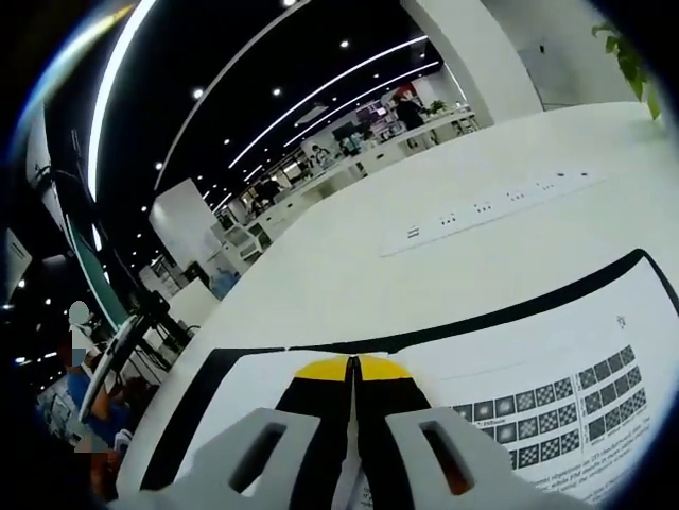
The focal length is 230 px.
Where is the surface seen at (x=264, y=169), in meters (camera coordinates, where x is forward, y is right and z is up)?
(5.235, -2.201, 2.378)

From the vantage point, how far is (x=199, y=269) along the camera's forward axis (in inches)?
145.92

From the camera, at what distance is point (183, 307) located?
1.480 metres

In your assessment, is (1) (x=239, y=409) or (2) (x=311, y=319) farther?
(2) (x=311, y=319)

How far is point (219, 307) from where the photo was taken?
0.462 meters

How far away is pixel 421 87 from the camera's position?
4377 millimetres

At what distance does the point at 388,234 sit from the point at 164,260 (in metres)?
5.800

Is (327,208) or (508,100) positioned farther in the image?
(508,100)

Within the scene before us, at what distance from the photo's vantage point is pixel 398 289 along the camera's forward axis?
0.181 m

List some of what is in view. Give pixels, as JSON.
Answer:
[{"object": "printed page", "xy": [552, 403]}]

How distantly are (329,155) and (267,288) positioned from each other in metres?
5.711

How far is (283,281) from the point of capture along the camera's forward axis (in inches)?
13.68

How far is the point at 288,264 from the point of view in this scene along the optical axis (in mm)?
415

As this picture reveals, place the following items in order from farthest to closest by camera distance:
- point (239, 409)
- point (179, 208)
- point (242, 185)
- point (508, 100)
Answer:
1. point (242, 185)
2. point (179, 208)
3. point (508, 100)
4. point (239, 409)

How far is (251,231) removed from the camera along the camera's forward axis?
9.527ft

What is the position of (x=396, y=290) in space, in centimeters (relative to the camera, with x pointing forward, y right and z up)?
(18.0, 3.9, -2.5)

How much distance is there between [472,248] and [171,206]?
4971 millimetres

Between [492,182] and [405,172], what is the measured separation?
1.033 feet
